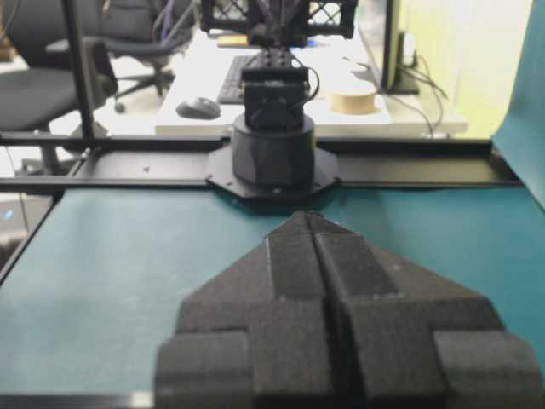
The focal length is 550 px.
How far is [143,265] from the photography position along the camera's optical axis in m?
0.57

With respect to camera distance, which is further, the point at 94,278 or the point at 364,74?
the point at 364,74

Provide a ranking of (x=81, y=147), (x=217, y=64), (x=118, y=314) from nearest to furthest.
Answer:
(x=118, y=314), (x=81, y=147), (x=217, y=64)

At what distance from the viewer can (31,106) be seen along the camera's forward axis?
1.77 metres

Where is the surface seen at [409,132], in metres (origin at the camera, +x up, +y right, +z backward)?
(0.138, 0.243, -0.959)

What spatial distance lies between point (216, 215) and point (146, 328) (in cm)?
19.9

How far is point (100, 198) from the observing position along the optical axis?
0.69 metres

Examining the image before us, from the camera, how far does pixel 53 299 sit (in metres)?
0.52

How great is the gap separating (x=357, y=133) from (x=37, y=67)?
1539mm

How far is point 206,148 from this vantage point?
2.695ft

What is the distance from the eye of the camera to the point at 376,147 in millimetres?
805

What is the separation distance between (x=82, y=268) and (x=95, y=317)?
0.08 m

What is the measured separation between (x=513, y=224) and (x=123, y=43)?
105.18 inches

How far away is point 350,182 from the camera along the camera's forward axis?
0.71 m

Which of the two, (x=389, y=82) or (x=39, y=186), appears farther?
(x=389, y=82)

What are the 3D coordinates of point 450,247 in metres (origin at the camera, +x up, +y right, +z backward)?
(-0.037, 0.192, -0.584)

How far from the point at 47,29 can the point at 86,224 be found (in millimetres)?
1596

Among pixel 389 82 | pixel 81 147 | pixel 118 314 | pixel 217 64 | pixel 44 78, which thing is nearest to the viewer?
pixel 118 314

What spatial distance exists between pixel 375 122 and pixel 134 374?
652 millimetres

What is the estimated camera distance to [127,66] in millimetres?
3482

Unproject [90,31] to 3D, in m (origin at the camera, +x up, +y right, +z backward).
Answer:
(0.668, -0.661, -2.050)

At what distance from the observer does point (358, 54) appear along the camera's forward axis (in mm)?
1355
